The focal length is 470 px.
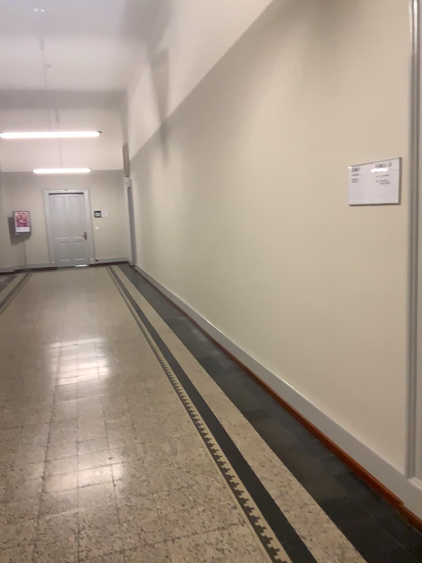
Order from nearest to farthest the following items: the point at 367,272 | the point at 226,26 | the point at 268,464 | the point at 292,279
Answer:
the point at 367,272 < the point at 268,464 < the point at 292,279 < the point at 226,26

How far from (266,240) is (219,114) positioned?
172cm

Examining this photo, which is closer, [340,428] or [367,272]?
[367,272]

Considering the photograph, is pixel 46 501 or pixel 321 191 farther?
pixel 321 191

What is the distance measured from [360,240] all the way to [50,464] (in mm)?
2315

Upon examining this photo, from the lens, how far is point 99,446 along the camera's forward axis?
312 cm

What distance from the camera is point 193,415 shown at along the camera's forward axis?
140 inches

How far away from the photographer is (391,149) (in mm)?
2221

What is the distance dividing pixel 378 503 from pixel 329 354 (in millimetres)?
885

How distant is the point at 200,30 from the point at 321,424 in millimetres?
4054

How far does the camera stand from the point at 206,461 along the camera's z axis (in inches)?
113

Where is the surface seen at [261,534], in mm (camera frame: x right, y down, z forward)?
(245, 1233, 2217)

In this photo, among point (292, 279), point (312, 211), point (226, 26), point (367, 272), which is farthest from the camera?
point (226, 26)

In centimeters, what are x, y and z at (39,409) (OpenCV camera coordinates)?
(-138, 108, 377)

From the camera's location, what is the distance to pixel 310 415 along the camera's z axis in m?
3.24

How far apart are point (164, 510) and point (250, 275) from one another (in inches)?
87.0

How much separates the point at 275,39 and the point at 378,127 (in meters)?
1.50

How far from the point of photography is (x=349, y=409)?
277 cm

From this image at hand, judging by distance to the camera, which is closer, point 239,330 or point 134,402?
point 134,402

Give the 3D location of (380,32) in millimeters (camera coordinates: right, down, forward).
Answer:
(815, -1160, 2229)

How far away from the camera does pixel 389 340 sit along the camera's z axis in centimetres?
236

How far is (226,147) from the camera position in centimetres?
462

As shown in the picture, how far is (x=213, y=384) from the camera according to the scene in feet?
13.6
